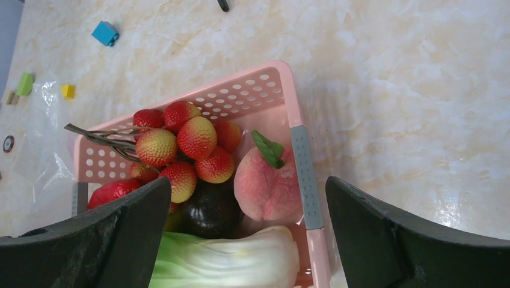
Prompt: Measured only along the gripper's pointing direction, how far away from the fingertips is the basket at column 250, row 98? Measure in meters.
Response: Approx. 0.134 meters.

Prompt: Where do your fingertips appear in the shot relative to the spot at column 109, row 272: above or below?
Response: Above.

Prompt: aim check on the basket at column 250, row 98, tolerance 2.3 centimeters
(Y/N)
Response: N

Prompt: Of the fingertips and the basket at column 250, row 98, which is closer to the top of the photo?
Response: The basket at column 250, row 98.

